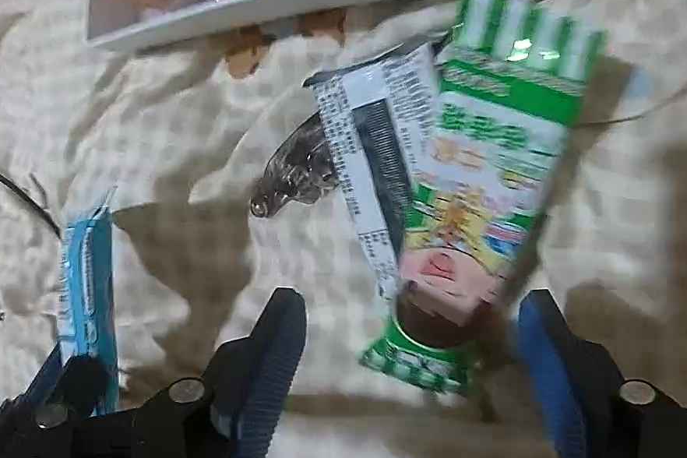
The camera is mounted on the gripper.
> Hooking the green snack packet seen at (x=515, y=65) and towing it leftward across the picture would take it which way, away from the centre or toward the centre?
toward the centre
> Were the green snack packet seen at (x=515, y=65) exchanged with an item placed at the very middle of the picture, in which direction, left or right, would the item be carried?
right
